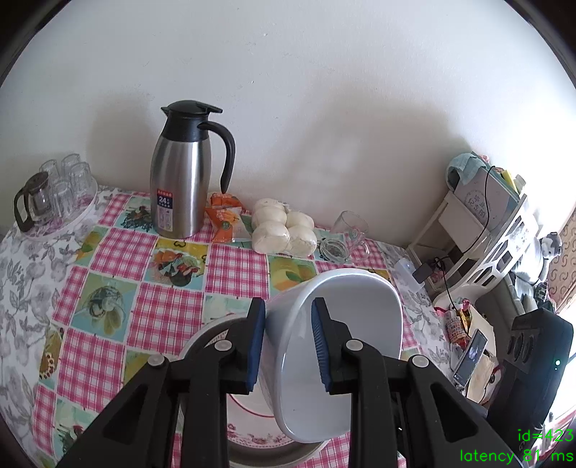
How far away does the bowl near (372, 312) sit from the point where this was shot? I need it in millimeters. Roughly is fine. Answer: About 159mm
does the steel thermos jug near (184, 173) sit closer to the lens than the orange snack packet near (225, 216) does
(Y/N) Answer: Y
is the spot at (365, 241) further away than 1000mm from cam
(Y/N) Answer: N
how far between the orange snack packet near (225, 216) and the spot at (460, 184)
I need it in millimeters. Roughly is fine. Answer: About 723mm
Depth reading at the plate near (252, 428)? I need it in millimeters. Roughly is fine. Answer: About 214mm
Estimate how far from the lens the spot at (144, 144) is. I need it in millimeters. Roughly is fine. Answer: About 426mm
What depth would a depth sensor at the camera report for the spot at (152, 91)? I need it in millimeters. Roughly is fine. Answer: About 341mm
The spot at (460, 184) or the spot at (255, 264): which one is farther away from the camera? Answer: The spot at (460, 184)
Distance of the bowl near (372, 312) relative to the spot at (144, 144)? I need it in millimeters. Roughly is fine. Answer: About 591mm
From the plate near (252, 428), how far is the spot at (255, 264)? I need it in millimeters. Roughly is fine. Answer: About 321mm
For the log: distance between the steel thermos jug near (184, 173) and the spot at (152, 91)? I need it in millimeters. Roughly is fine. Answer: About 258mm
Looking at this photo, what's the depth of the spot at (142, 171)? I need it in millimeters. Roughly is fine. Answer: About 472mm
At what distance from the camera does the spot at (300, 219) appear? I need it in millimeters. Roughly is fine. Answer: About 509mm
